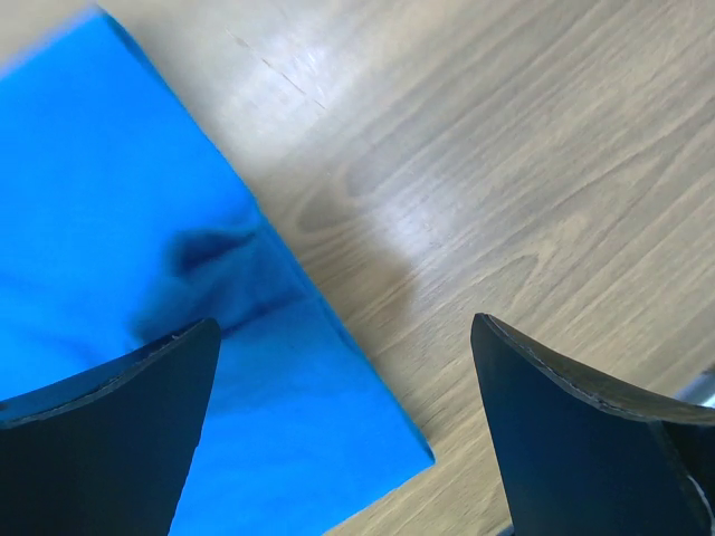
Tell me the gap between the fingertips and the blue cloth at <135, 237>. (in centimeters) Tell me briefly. Around 8.4 cm to the blue cloth at <135, 237>.
